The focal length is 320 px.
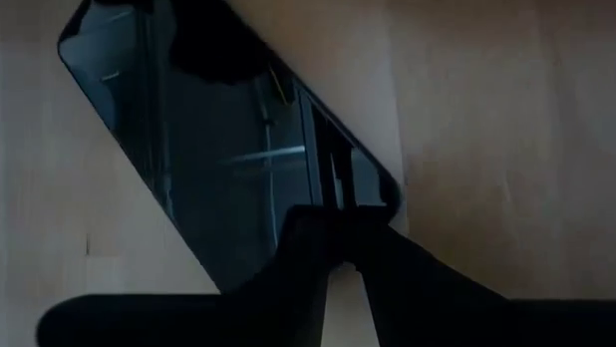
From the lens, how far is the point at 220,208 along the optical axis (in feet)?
0.42

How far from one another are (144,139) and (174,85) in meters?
0.03

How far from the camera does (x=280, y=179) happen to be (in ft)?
0.38

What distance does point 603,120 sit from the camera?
0.08 metres

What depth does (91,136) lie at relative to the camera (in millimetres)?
143

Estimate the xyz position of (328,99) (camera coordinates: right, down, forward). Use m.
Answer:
(0.007, -0.024, 0.106)

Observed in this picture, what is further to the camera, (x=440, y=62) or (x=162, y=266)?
(x=162, y=266)

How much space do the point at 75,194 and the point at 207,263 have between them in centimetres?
7.1

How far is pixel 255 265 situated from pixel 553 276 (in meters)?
0.09

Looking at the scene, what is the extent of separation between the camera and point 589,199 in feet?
0.27

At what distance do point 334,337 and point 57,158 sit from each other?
14.2cm

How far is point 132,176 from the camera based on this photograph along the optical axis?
139 mm

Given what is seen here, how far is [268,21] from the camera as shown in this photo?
11.1cm

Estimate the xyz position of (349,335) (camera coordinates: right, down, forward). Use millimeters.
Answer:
(14, 53, 105)

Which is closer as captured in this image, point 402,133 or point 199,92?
point 402,133

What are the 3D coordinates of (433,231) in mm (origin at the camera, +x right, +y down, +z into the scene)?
(37, 17, 96)

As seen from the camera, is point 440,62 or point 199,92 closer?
point 440,62

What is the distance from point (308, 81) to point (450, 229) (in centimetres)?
6.5

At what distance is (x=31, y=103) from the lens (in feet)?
0.49

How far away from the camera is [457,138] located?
0.298 feet

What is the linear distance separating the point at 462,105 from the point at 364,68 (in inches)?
1.22
